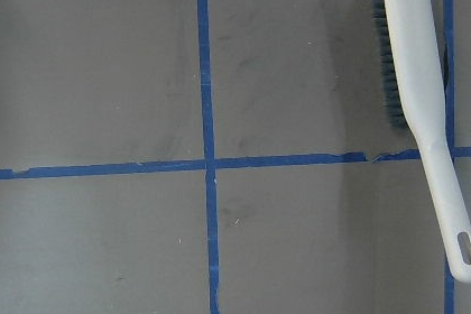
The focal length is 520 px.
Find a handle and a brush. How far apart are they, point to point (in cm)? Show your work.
Handle: at (456, 233), depth ≈ 44.6 cm
Brush: at (414, 93), depth ≈ 45.5 cm
Gap across the image ≈ 12.6 cm
Depth gap = 45.5 − 44.6 = 0.9 cm
Distance = √(gap across the image² + depth gap²) = √(12.6² + 0.9²) = 12.6 cm
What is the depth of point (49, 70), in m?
0.490
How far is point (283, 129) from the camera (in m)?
0.505
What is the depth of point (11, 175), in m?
0.498
